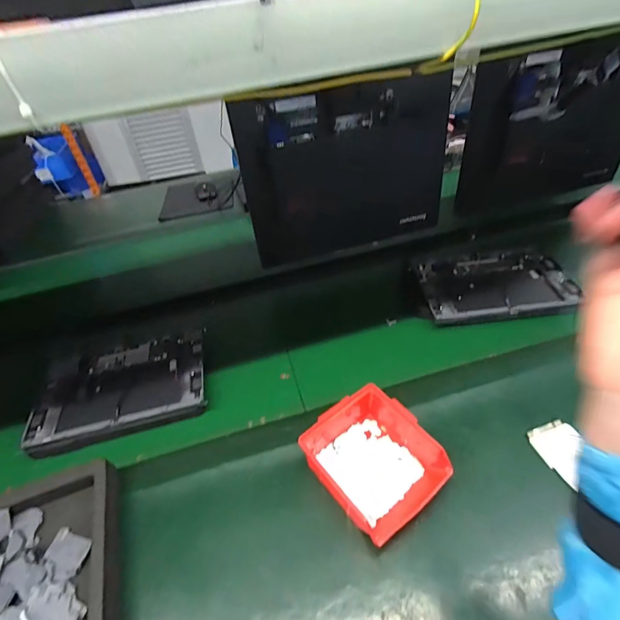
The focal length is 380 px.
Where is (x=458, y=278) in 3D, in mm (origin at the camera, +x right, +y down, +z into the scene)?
(269, -58, 688)

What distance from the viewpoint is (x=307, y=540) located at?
418 mm

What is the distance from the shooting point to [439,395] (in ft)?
1.72

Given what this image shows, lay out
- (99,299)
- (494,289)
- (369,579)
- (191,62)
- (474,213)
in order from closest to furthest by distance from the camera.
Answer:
(191,62) < (369,579) < (494,289) < (474,213) < (99,299)

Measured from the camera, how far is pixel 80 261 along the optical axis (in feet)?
2.88

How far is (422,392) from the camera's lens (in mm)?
530

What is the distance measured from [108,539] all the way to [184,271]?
23.33 inches

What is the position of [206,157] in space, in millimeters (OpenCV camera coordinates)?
(-670, -987, 2470)

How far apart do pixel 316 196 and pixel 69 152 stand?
7.392 ft

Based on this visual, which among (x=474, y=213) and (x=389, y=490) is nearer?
(x=389, y=490)

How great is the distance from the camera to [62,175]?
90.91 inches

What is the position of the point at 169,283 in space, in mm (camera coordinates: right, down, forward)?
(-329, -62, 891)

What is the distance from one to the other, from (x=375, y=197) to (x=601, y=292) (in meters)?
0.53

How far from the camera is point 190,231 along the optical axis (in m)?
1.01

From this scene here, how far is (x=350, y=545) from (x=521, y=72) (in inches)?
28.06

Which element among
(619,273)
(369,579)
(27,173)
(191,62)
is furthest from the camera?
(27,173)

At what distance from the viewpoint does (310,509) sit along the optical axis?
1.445 ft

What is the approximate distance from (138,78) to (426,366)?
1.586ft

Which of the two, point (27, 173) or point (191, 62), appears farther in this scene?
point (27, 173)

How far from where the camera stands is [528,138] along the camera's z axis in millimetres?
659

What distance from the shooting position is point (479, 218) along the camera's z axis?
0.75m

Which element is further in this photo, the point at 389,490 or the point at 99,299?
the point at 99,299

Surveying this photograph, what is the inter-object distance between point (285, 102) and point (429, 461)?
0.53 m
